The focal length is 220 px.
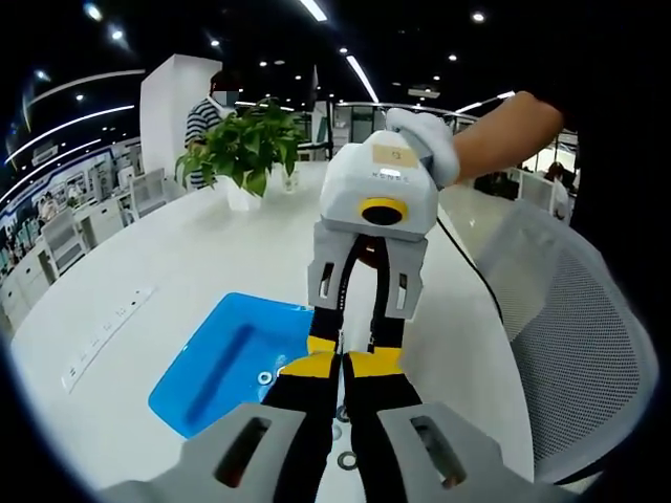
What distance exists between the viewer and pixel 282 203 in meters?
0.70

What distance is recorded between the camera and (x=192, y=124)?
990 mm

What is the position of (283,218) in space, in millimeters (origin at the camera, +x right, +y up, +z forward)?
(-153, 93, 580)

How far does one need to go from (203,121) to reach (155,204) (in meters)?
1.35

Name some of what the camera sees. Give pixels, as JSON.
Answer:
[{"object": "mesh chair", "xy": [587, 347]}]

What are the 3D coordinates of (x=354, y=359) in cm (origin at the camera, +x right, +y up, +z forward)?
(0.7, -5.2, 9.9)

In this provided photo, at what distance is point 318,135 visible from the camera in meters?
1.76

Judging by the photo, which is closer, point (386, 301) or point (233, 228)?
point (386, 301)

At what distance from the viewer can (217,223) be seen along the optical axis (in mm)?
560

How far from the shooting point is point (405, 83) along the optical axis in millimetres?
3814

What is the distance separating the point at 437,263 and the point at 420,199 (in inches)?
12.47

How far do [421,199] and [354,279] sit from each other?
252 millimetres

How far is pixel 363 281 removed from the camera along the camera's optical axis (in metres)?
0.35

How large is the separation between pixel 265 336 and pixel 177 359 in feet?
0.37

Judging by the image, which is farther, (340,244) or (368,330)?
(368,330)

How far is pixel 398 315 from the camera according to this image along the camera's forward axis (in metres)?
0.15

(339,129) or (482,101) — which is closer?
(482,101)

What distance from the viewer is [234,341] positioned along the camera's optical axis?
228mm
